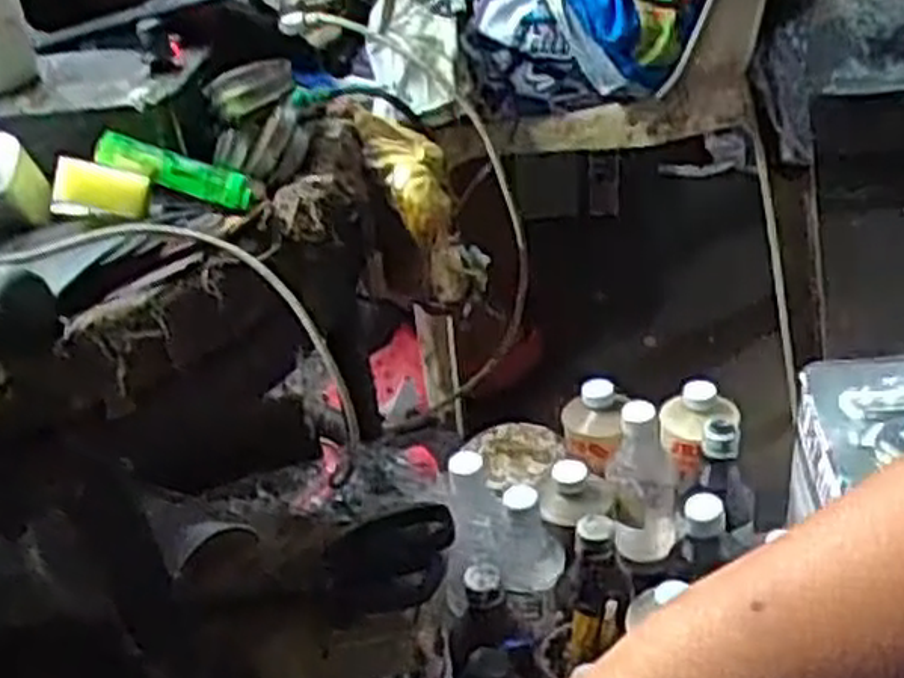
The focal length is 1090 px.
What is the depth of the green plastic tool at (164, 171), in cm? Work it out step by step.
Opposite edges: (95, 145), (255, 199)
Actual span across the line of sight ≈ 8.1 cm
Span in the image = √((255 − 95)² + (199 − 145)²) = 169 px
Distance from the camera = focal length × actual span ÷ span in the image = 1090 × 8.1 ÷ 169 = 52.2 cm
